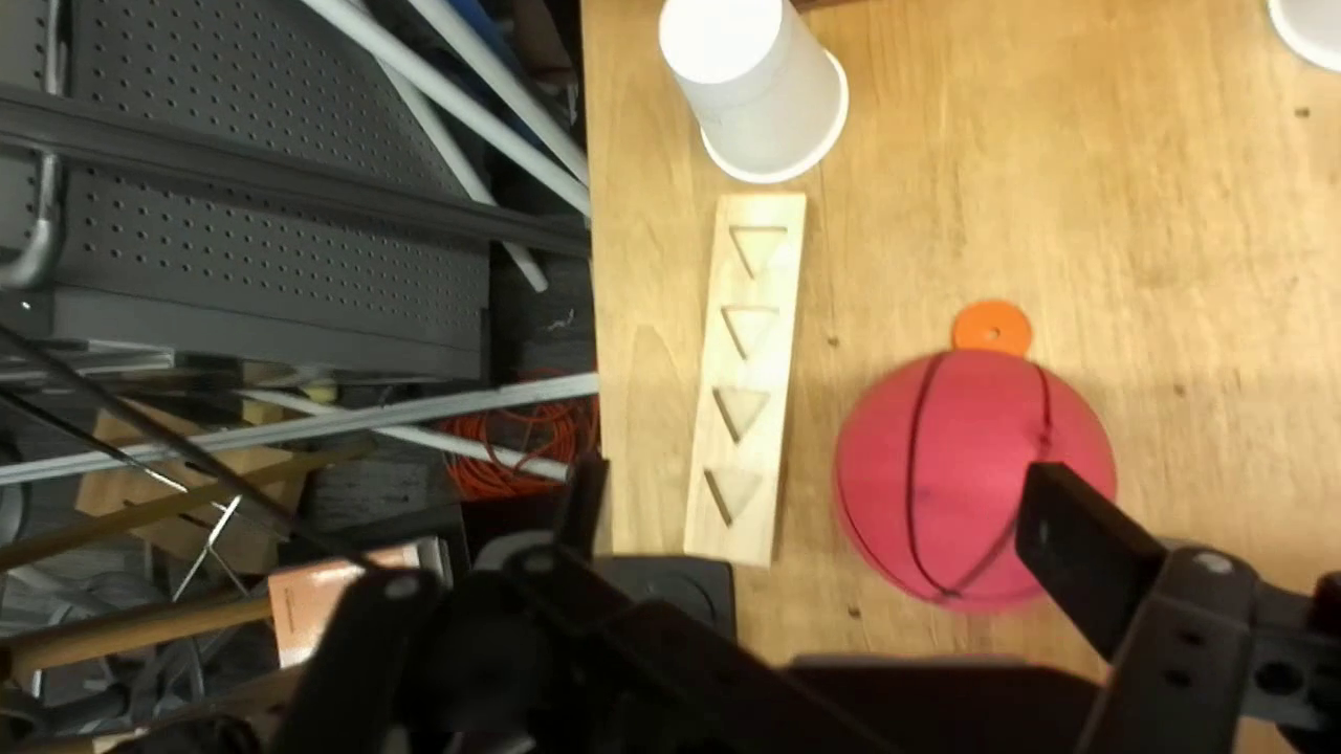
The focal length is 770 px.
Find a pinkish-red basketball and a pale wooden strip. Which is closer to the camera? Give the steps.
Pinkish-red basketball: at (974, 460), depth: about 36.5 cm
Pale wooden strip: at (750, 371), depth: about 43.9 cm
Depths: 36.5 < 43.9
Answer: pinkish-red basketball
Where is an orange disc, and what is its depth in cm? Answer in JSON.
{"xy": [993, 325], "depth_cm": 39.7}
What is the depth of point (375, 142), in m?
1.11
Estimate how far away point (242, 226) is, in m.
0.91
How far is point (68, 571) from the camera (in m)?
1.66
